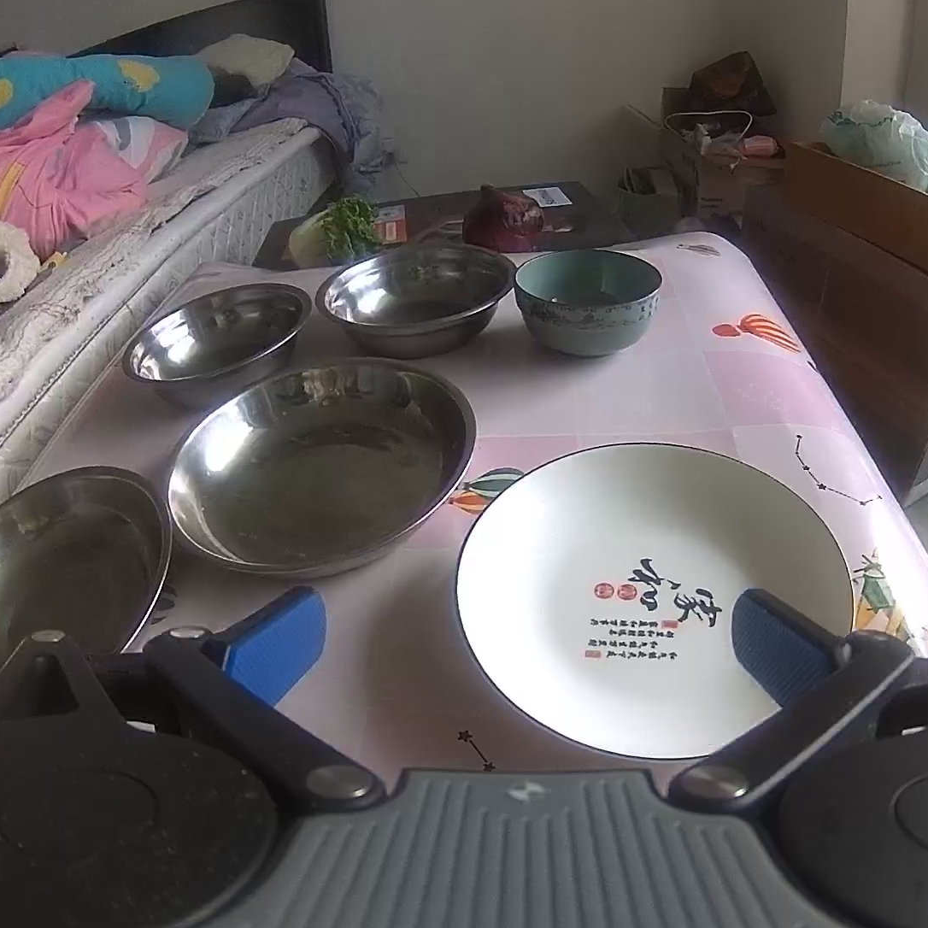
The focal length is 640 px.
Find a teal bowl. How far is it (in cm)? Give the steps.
Position in the image: (581, 284)
Edge pixels: (517, 302), (656, 302)
Span in pixels = 656 − 517 = 139 px
Actual span ≈ 10.6 cm
Distance from the camera = focal length × actual span ÷ span in pixels = 640 × 10.6 ÷ 139 = 48.8 cm
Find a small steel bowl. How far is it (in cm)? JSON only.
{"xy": [414, 300], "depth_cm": 56.2}
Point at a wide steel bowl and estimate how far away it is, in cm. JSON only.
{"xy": [329, 461], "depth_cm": 40.3}
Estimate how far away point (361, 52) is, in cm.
160.0
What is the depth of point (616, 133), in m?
1.76
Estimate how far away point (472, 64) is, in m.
1.64
